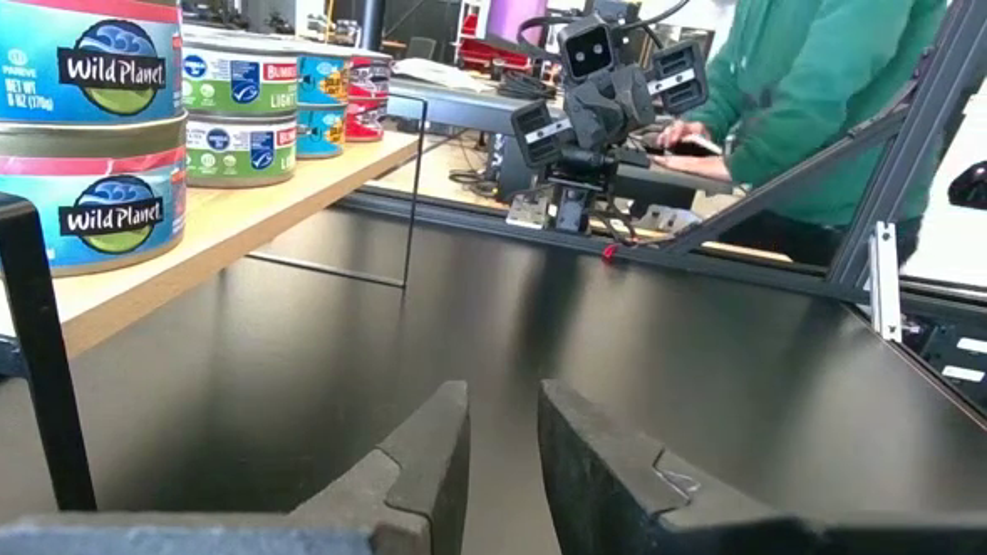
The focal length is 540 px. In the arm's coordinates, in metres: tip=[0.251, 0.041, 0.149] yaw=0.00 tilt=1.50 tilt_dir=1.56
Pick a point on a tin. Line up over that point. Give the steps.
Tin: pixel (46, 61)
Spot straight below the gripper: below the picture
Offset right in the picture ≈ -0.126 m
Offset up in the picture ≈ 0.062 m
Picture right, in the arm's axes = (cos(yaw), sin(yaw)) = (cos(0.00), sin(0.00)) = (1.000, 0.000)
Picture up, in the arm's axes = (-sin(yaw), cos(yaw)) = (0.000, 1.000)
Move = offset right × picture right + offset up × picture up = -0.126 × (1.000, 0.000) + 0.062 × (0.000, 1.000) = (-0.126, 0.062) m
New position = tip + move = (0.251, 0.041) + (-0.126, 0.062) = (0.125, 0.103) m
Distance to move = √((-0.126)² + 0.062²) = 0.140 m
Lined up to begin with (within 0.02 m)? 0.140 ≥ 0.02, so no
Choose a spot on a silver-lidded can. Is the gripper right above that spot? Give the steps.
Silver-lidded can: pixel (240, 148)
Spot straight below the gripper: below the picture
Offset right in the picture ≈ -0.117 m
Offset up in the picture ≈ 0.176 m
Picture right, in the arm's axes = (cos(yaw), sin(yaw)) = (cos(0.00), sin(0.00)) = (1.000, 0.000)
Picture up, in the arm's axes = (-sin(yaw), cos(yaw)) = (0.000, 1.000)
Move = offset right × picture right + offset up × picture up = -0.117 × (1.000, 0.000) + 0.176 × (0.000, 1.000) = (-0.117, 0.176) m
New position = tip + move = (0.251, 0.041) + (-0.117, 0.176) = (0.134, 0.217) m
Distance to move = √((-0.117)² + 0.176²) = 0.211 m
Lined up (within 0.02 m)? 0.211 ≥ 0.02, so no
